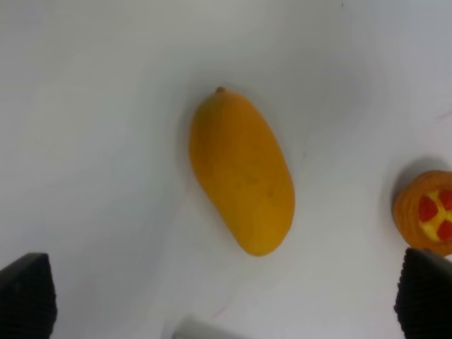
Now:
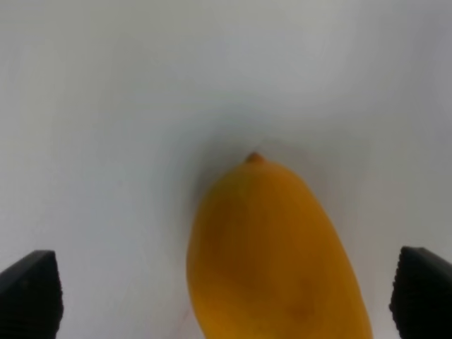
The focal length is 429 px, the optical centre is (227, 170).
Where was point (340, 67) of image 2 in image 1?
[269, 39]
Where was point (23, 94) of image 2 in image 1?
[75, 63]
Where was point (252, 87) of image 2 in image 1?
[217, 54]
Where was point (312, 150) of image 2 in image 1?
[256, 92]
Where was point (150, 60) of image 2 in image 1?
[153, 38]
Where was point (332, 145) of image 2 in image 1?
[268, 88]
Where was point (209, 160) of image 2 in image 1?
[195, 101]
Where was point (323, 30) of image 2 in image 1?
[257, 16]
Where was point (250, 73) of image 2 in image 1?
[215, 44]
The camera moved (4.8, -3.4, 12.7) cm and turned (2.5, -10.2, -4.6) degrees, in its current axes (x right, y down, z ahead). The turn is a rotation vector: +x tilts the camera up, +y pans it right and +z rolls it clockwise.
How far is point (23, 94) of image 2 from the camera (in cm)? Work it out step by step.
Same point in image 1: (75, 63)
Lens distortion: small
Corrected for the turn = (75, 63) rotated by (-2.5, 10.2, 4.6) degrees = (165, 79)
Parallax in x = 165 - 23 = 142 px
Pixels from centre = 165 - 227 = -62 px
Depth = (focal length * move right - pixels from centre * move ahead) / parallax = (429 * 4.8 - (-62) * 12.7) / 142 = (2059.2 - (-787.4)) / 142 = 2846.6 / 142 = 20.0 cm
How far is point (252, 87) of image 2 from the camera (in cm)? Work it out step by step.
Same point in image 1: (217, 54)
Lens distortion: small
Corrected for the turn = (217, 54) rotated by (-2.5, 10.2, 4.6) degrees = (302, 75)
Parallax in x = 302 - 252 = 50 px
Pixels from centre = 302 - 227 = 75 px
Depth = (focal length * move right - pixels from centre * move ahead) / parallax = (429 * 4.8 - 75 * 12.7) / 50 = (2059.2 - 952.5) / 50 = 1106.7 / 50 = 22.1 cm
